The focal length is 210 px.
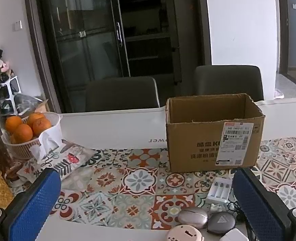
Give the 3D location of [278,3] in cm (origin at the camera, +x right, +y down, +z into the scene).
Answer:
(240.9, -209.3, 282.0)

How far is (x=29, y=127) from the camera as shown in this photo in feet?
2.136

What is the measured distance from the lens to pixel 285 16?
2.863 metres

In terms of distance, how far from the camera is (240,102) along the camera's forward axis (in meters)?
0.560

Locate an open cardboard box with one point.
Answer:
(213,132)

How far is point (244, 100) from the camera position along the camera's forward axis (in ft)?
1.819

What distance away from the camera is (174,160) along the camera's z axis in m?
0.513

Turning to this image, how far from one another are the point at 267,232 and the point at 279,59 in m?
4.173

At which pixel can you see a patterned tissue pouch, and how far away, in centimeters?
(58, 158), 55.3 centimeters

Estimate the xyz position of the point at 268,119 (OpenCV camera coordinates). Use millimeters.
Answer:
(458, -1, 706)

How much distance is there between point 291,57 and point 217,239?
4.008 m

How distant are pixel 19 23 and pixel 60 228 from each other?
1.950 metres

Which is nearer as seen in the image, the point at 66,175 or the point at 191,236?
the point at 191,236

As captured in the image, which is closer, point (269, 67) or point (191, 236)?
point (191, 236)

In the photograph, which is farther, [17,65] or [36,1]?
[17,65]

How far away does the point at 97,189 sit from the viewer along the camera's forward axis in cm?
51.9

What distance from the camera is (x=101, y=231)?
0.402 meters

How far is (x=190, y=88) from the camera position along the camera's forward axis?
76.52 inches

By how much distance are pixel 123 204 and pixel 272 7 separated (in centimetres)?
175.3
